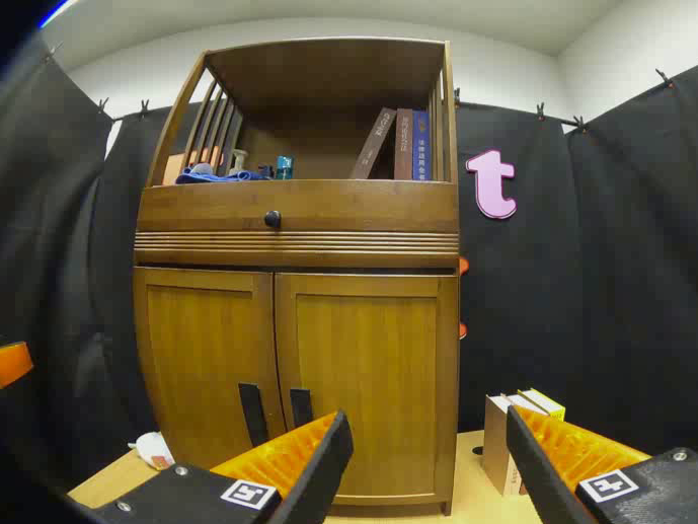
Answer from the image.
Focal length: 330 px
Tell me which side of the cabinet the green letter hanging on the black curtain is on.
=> The letter hanging to the right of the cabinet is pink, not green.
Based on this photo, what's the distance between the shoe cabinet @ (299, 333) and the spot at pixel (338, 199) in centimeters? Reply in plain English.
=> Estimated: 26.0 centimetres.
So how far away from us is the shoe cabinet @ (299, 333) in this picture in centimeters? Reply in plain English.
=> Approximately 51.9 centimetres.
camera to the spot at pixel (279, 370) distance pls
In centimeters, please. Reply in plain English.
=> 52.1 centimetres or so.
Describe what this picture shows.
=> A wooden cabinet with two closed doors, a drawer and an open shelf holding books and small items stands in front of black curtains, with two orange and black gripper fingers in the foreground.
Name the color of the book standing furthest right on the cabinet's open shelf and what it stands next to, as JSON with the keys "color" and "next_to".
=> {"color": "blue", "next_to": "a brown book"}
